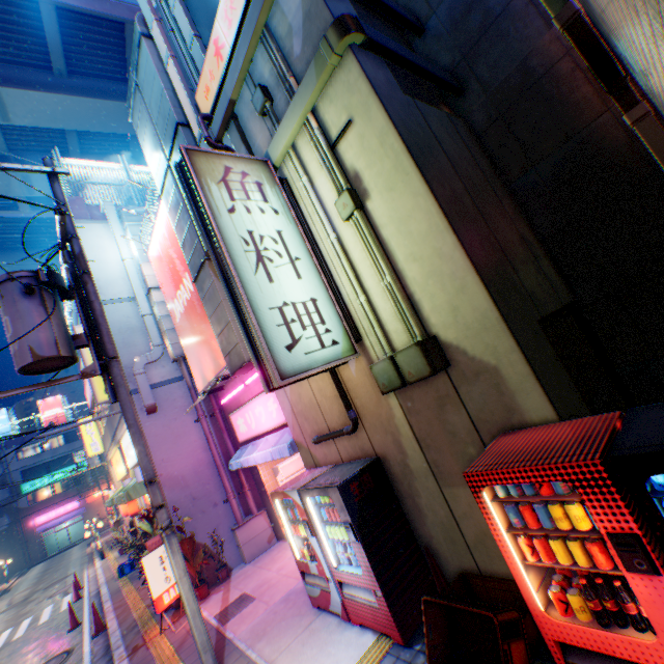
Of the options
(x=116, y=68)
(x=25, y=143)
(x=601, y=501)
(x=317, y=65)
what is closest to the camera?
(x=601, y=501)

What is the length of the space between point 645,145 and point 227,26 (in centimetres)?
591

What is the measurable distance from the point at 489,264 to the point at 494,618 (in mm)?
3526

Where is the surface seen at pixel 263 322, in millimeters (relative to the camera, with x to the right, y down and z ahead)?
(-823, -118, 3959)

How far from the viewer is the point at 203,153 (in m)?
4.52

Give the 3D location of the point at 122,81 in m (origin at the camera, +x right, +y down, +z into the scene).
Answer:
(-12.18, -14.60, 19.34)

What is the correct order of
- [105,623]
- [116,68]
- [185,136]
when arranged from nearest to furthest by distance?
[185,136]
[105,623]
[116,68]

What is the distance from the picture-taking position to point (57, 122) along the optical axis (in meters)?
18.4

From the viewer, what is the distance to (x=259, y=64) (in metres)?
5.34

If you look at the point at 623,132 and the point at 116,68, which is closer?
the point at 623,132

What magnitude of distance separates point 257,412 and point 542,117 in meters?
8.41

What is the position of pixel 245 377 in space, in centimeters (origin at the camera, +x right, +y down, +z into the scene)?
(-244, 127, 935)

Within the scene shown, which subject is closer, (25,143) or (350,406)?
(350,406)

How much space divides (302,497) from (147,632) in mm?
6429

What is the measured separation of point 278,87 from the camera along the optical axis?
16.8 ft

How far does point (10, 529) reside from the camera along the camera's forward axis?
41.2m

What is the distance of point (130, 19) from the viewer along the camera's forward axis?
665 inches

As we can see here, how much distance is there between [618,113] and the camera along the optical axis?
428cm

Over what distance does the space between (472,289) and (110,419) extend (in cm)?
1725

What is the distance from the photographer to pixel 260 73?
536 cm

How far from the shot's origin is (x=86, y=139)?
2150cm

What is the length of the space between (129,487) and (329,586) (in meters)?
8.89
